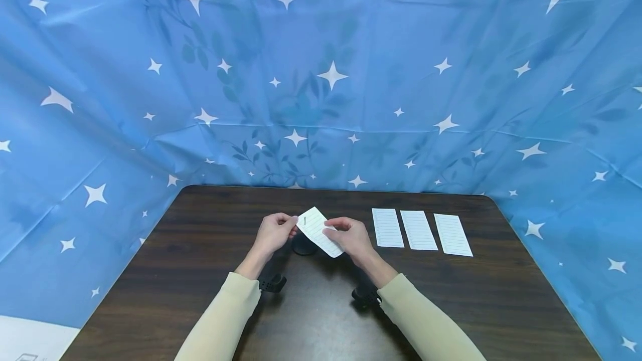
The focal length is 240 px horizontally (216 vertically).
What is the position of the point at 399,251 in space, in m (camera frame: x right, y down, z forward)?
(0.213, 0.202, 0.605)

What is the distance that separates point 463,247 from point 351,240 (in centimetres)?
33.0

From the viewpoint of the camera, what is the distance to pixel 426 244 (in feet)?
2.027

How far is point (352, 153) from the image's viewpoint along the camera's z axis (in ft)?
2.151

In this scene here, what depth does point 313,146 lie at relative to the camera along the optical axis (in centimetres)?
66.4

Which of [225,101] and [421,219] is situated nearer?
[225,101]

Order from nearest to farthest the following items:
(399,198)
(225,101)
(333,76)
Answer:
(333,76)
(225,101)
(399,198)

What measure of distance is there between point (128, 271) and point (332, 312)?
50.5 cm

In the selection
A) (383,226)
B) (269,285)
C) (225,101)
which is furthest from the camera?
(383,226)

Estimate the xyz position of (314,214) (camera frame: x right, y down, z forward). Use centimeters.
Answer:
(-0.7, 9.1, 56.7)

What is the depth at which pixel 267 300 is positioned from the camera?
20.20 inches

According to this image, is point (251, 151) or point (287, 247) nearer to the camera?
point (287, 247)

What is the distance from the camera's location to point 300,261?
590 mm

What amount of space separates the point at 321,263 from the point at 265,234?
193mm

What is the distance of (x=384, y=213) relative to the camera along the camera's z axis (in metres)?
0.696

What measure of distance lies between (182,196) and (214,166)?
181 mm

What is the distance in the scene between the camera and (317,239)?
53.2cm

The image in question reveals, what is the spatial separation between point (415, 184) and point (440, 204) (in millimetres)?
100

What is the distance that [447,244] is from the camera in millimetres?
613

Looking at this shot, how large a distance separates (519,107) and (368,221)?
46.1 cm

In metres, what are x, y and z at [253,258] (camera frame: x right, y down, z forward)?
(-0.120, 0.164, 0.445)

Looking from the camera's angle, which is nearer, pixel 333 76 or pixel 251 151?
pixel 333 76

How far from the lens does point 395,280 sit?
426mm
